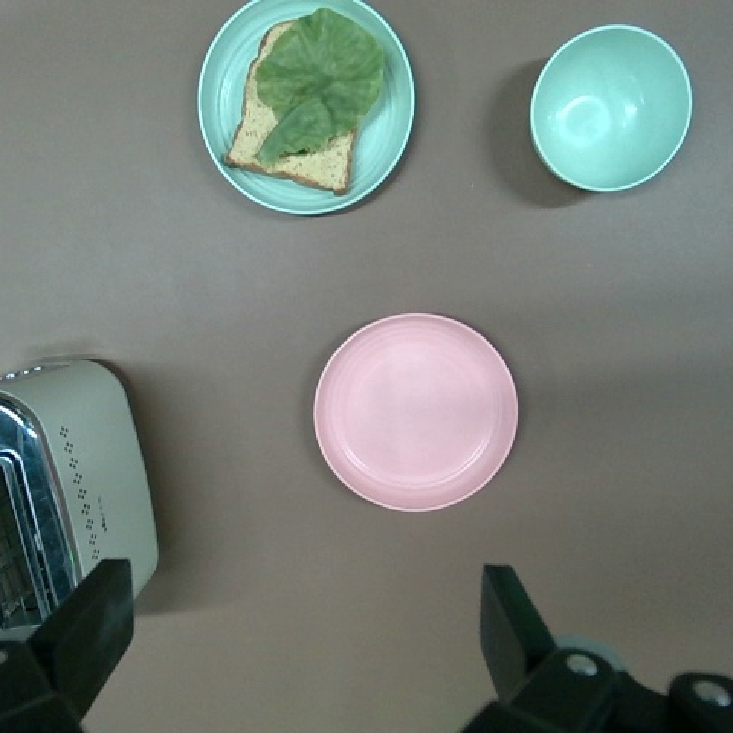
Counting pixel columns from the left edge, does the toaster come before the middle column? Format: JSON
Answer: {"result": "yes"}
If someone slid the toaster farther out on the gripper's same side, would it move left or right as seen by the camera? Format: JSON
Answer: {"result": "left"}
